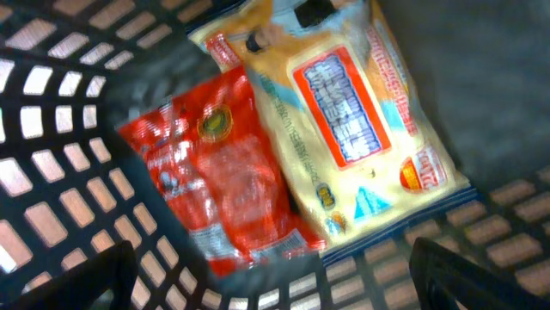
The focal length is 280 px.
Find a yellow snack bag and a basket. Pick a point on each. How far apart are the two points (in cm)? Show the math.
Yellow snack bag: at (365, 162), depth: about 21.1 cm
Basket: at (82, 202), depth: about 19.3 cm
Difference across the image: about 20.5 cm
Depth difference = 21.1 - 19.3 = 1.8 cm
Total distance = sqrt(difference across the image^2 + depth difference^2) = sqrt(20.5^2 + 1.8^2) = 20.6 cm
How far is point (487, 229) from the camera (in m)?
0.195
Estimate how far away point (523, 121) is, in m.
0.222
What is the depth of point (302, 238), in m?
0.220
